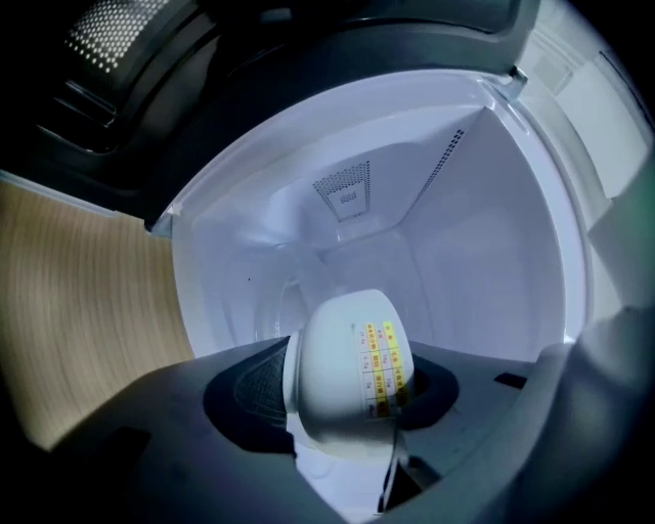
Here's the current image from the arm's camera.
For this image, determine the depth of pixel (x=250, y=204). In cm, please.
Roughly 8.3 centimetres.

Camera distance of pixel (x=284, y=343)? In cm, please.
About 8.1 centimetres from the camera.

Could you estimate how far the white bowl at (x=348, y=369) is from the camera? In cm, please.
Roughly 6.0 centimetres.

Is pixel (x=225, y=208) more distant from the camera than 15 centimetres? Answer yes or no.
no

